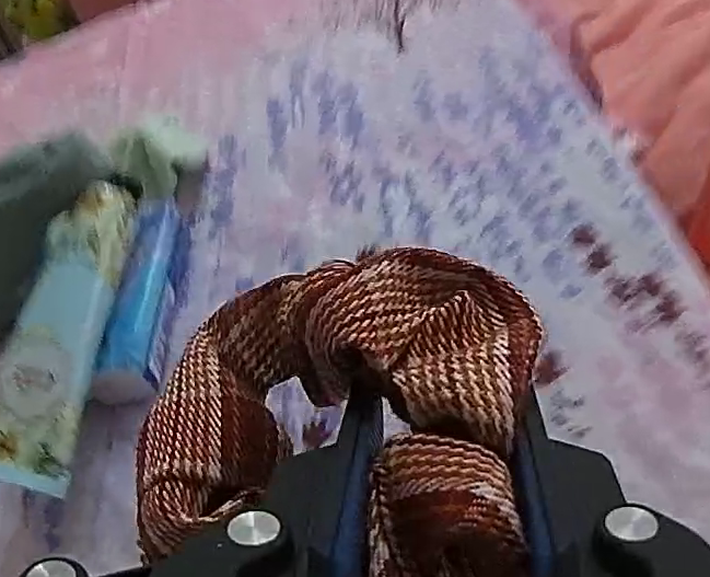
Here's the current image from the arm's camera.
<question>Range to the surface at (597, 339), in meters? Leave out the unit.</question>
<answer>0.179</answer>
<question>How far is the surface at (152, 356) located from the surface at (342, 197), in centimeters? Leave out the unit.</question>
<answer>8.9</answer>
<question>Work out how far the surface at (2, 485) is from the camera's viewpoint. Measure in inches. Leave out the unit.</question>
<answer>7.9</answer>
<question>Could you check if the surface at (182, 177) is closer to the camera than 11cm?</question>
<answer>Nope</answer>
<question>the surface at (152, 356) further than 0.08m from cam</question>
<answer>Yep</answer>
